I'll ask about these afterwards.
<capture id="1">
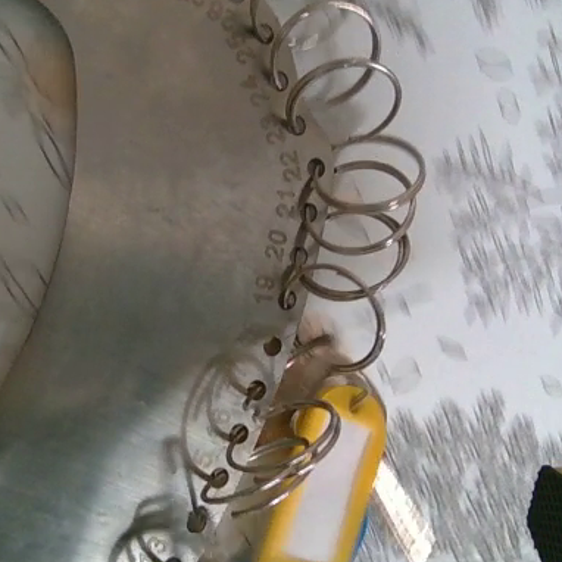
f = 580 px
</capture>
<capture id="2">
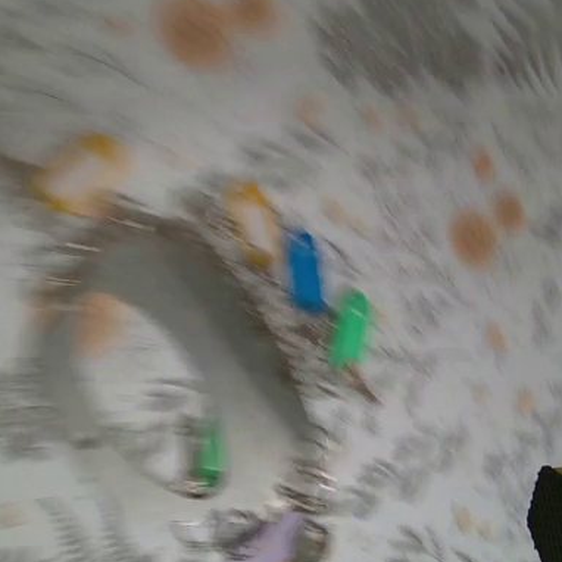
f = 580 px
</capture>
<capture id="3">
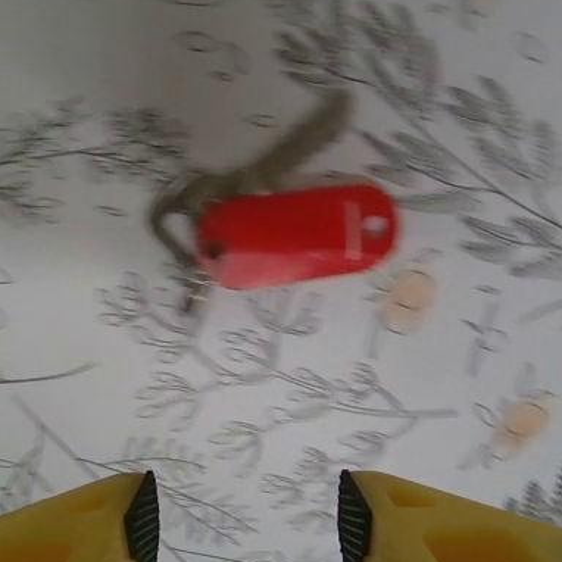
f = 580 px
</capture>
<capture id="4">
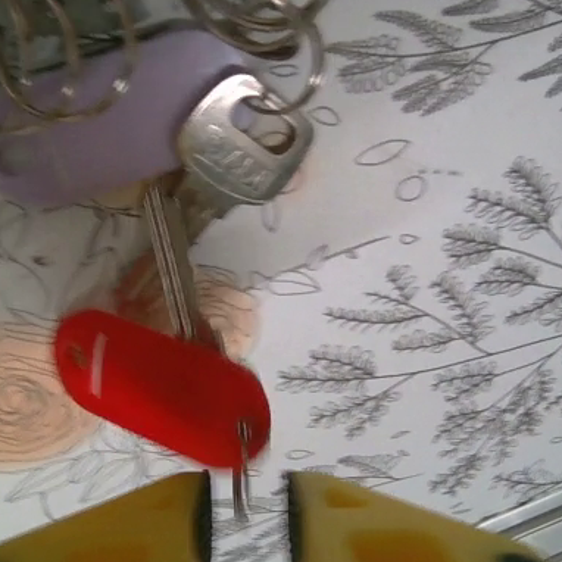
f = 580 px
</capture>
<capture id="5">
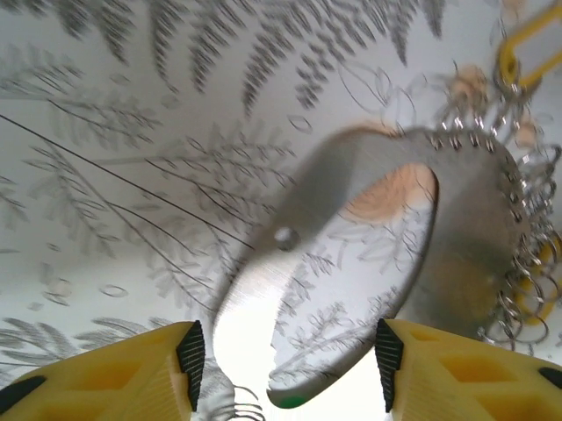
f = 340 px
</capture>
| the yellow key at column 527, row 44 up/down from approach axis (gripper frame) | 7.3 centimetres up |
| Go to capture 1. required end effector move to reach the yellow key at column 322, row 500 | 1.6 centimetres to the right, 2.2 centimetres down and 2.0 centimetres forward |
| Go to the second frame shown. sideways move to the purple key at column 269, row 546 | 1.4 centimetres to the right |
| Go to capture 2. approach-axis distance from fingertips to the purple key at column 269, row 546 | 13.8 centimetres |
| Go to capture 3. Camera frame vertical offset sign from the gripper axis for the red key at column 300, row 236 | Up |
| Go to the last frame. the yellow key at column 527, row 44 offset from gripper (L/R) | 10.6 centimetres to the right |
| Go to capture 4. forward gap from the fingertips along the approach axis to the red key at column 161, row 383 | 1.4 centimetres |
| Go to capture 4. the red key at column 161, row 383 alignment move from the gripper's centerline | 1.6 centimetres to the left and 1.3 centimetres up |
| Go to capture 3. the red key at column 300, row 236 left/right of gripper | Right |
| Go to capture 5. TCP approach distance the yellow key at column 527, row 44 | 9.8 centimetres |
